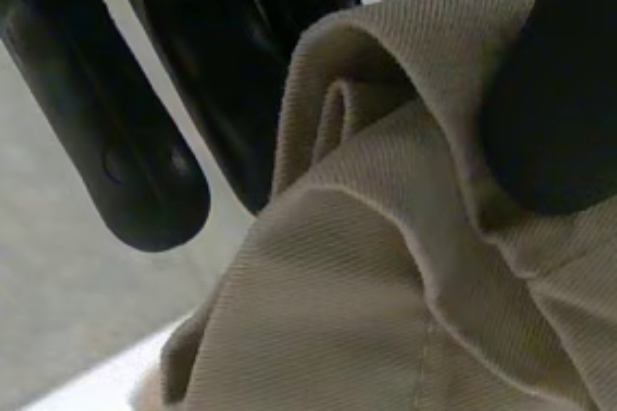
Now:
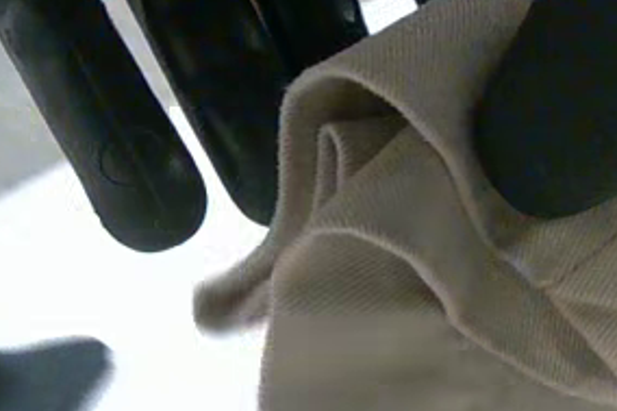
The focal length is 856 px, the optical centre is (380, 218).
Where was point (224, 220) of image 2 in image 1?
out of view
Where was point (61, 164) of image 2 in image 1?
out of view
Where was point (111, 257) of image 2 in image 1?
out of view
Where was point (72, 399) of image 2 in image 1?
out of view
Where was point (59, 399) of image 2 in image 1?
out of view
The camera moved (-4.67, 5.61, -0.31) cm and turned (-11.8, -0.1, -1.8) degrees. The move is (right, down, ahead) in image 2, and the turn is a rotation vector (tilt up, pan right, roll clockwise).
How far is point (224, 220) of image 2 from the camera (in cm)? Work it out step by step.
Same point in image 1: out of view, so can't triangulate
Depth by eye ≈ 47.8 cm
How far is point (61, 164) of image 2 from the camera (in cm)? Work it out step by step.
Same point in image 1: out of view, so can't triangulate
Depth by eye ≈ 67.9 cm
